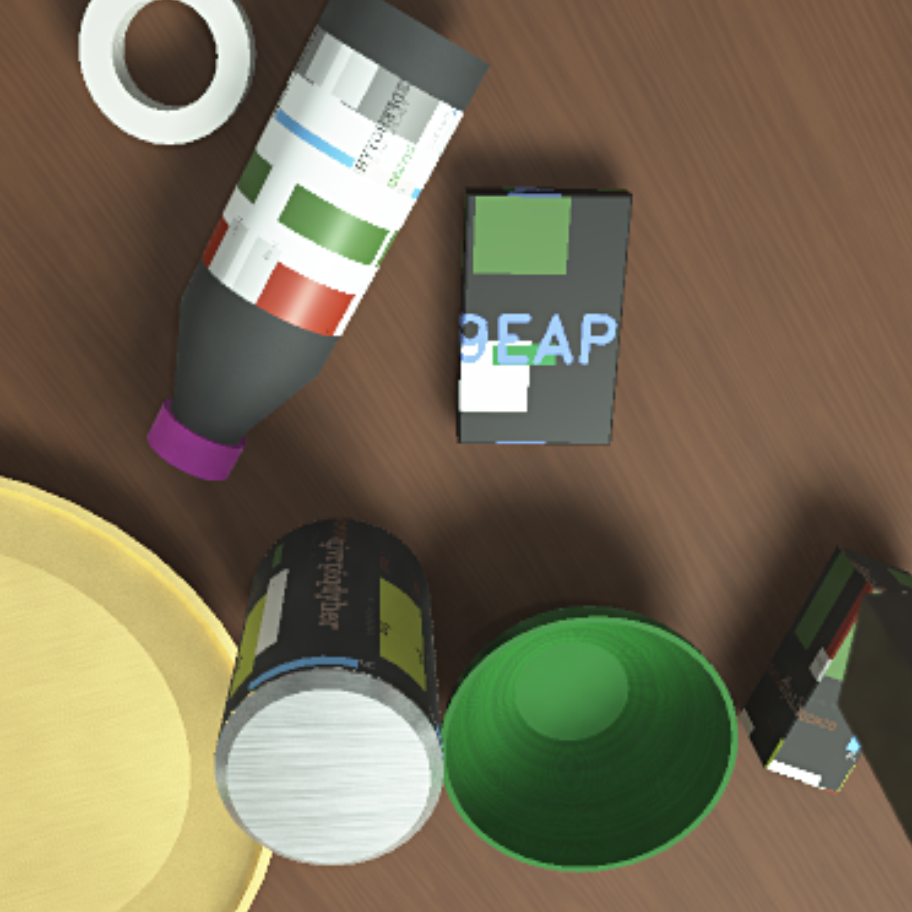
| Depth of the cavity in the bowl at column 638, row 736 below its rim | 0.041 m |
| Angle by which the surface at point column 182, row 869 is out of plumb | 72 degrees |
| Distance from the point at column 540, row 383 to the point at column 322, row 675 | 0.136 m |
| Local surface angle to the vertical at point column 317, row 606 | 0 degrees |
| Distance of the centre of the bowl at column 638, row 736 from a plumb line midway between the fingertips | 0.194 m |
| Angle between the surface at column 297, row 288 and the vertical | 78 degrees |
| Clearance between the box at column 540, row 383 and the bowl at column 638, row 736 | 0.055 m |
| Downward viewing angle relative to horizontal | 71 degrees |
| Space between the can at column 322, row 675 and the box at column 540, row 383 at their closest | 0.044 m |
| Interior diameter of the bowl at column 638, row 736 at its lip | 0.100 m |
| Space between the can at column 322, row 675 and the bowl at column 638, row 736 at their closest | 0.011 m |
